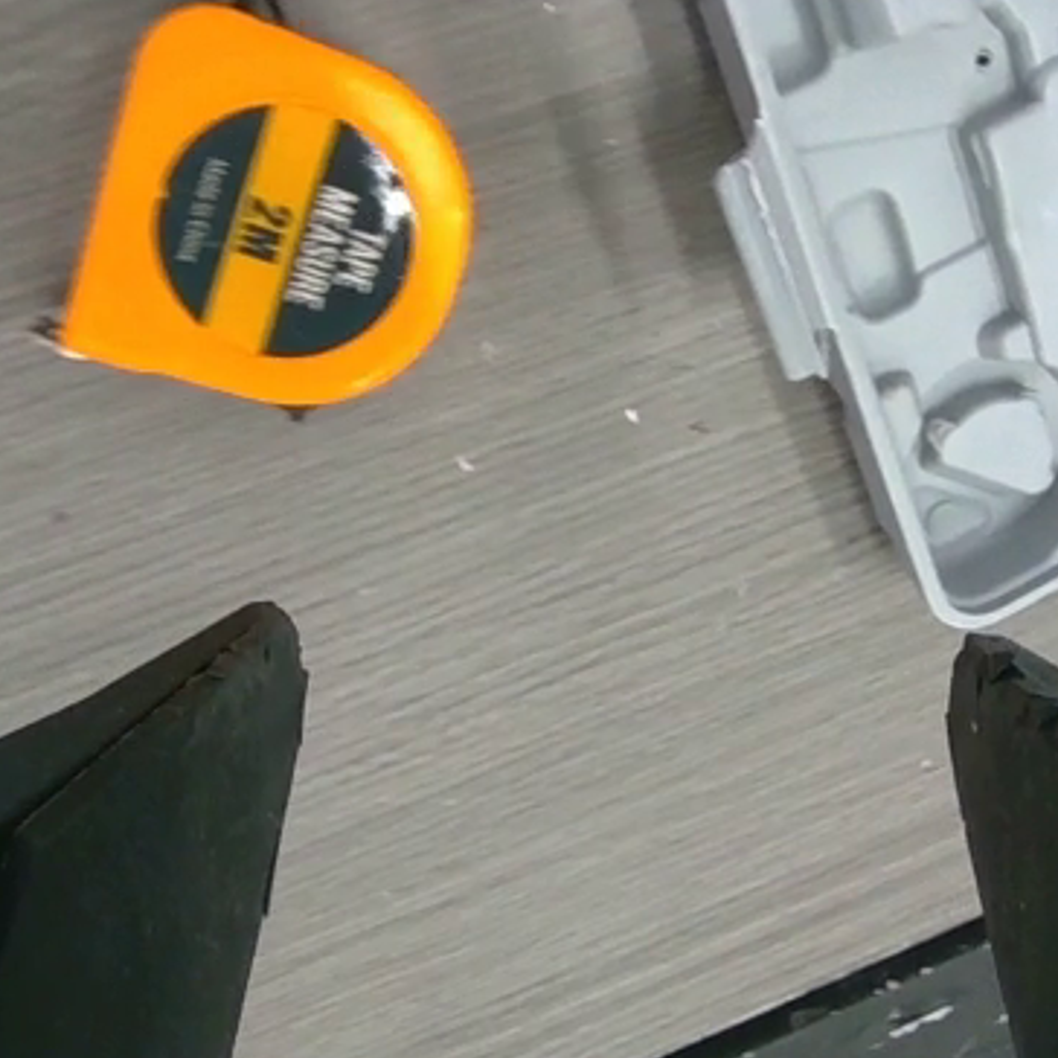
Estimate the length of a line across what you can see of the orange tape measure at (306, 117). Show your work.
Physical size ≈ 4.9 cm
Edge pixels: (129, 84), (451, 145)
Size in pixels = √((451 − 129)² + (145 − 84)²) = 328 px
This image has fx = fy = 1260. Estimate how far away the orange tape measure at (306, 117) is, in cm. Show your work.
Distance from the camera = focal length × physical size ÷ size in pixels = 1260 × 4.9 ÷ 328 = 18.8 cm
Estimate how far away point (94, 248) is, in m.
0.194
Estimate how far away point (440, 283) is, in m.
0.211
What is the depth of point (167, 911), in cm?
10.6
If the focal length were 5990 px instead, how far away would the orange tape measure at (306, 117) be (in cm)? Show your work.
Distance from the camera = focal length × physical size ÷ size in pixels = 5990 × 4.9 ÷ 328 = 89.5 cm
